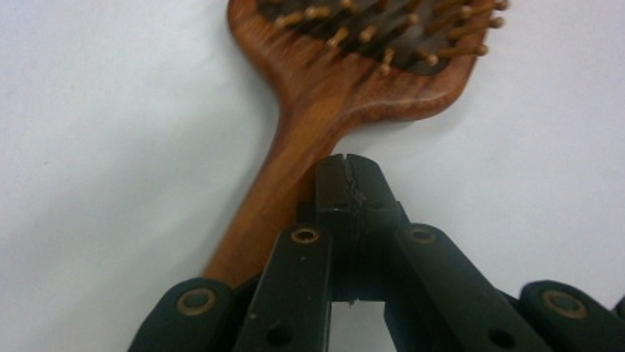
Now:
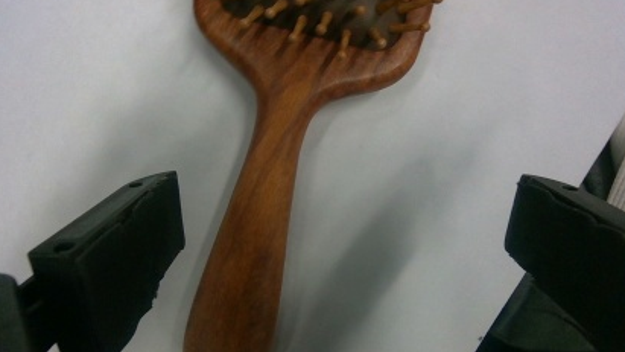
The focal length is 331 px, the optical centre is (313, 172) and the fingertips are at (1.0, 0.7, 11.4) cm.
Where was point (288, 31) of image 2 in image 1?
[323, 42]
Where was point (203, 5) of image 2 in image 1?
[238, 7]
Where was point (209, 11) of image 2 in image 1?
[243, 13]
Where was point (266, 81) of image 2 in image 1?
[293, 93]
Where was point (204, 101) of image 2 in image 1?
[217, 106]
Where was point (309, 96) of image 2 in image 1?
[339, 115]
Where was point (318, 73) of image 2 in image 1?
[352, 92]
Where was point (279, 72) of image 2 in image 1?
[308, 84]
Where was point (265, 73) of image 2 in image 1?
[293, 84]
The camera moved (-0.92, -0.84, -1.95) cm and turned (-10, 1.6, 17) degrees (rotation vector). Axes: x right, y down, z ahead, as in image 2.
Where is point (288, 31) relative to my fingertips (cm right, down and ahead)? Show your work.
Same point in image 1: (323, 42)
Lens distortion: small
Without the rotation = (323, 42) rotated by (10, -1.6, -17) degrees = (263, -25)
Disparity in y = -25 − 31 = -56 px
Pixels from centre = -25 − 172 = -197 px
Depth = (focal length × move down − pixels from centre × move ahead) / disparity = (331 × (-0.84) − (-197) × (-1.95)) / (-56) = (-278.04 − 384.15) / (-56) = -662.19 / (-56) = 11.8 cm
Right of the camera = (x − centre x) × depth / focal length = (288 − 313) × 11.8 / 331 = -0.9 cm
Down from the camera = (y − centre y) × depth / focal length = (31 − 172) × 11.8 / 331 = -5.0 cm
From the fingertips = (right, down, depth) − fingertips = (-0.9, -5.0, 11.8) − (1.0, 0.7, 11.4) = (-1.9, -5.7, 0.4) cm
Between the fingers? no
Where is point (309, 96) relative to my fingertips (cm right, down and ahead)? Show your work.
Same point in image 1: (339, 115)
Lens distortion: small
Without the rotation = (339, 115) rotated by (10, -1.6, -17) degrees = (303, 50)
Disparity in y = 50 − 96 = -46 px
Pixels from centre = 50 − 172 = -122 px
Depth = (focal length × move down − pixels from centre × move ahead) / disparity = (331 × (-0.84) − (-122) × (-1.95)) / (-46) = (-278.04 − 237.9) / (-46) = -515.94 / (-46) = 11.2 cm
Right of the camera = (x − centre x) × depth / focal length = (309 − 313) × 11.2 / 331 = -0.1 cm
Down from the camera = (y − centre y) × depth / focal length = (96 − 172) × 11.2 / 331 = -2.6 cm
From the fingertips = (right, down, depth) − fingertips = (-0.1, -2.6, 11.2) − (1.0, 0.7, 11.4) = (-1.1, -3.3, -0.2) cm
Between the fingers? no
